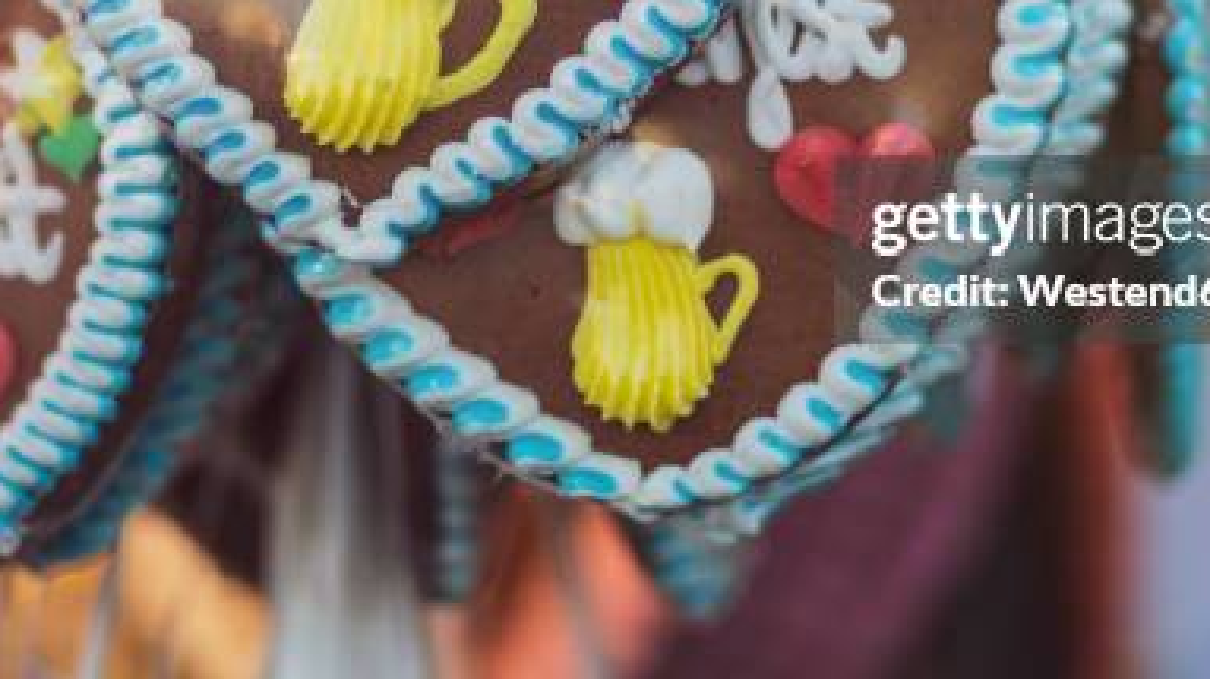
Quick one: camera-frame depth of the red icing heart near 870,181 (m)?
Around 0.639 m.
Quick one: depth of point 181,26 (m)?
Around 0.619 m.
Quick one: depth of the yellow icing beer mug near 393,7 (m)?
Around 0.617 m.
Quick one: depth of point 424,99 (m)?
Around 0.623 m.
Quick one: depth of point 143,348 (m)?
Around 0.651 m.
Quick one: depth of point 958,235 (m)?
Around 0.647 m.
